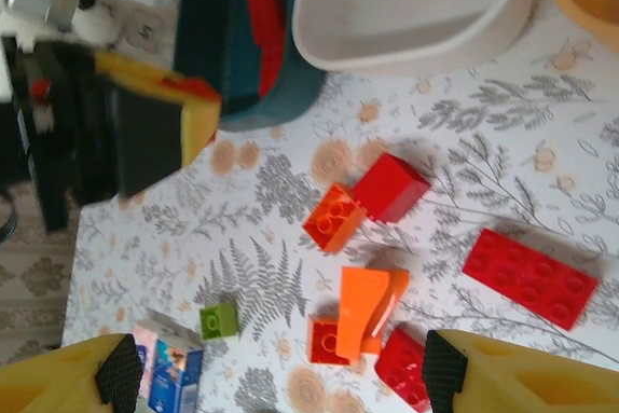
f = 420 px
Prompt: If someone said the green brick seen at (220, 319) is nearer the camera than the red lego seen at (528, 277), would they be right or wrong?
Response: wrong

Prompt: If paper is unrolled rightward across the image from beyond both, which of the red lego seen at (528, 277) or the green brick seen at (220, 319) vanishes under it second?
Response: the red lego

Prompt: If the red lego seen at (528, 277) is towed to the left on screen, is it being pulled toward the green brick seen at (220, 319)?
Response: yes

Prompt: If the camera focused exactly on the green brick seen at (220, 319), would the red lego seen at (528, 277) be blurred because it lies in front of the focus or behind the focus?
Response: in front of the focus

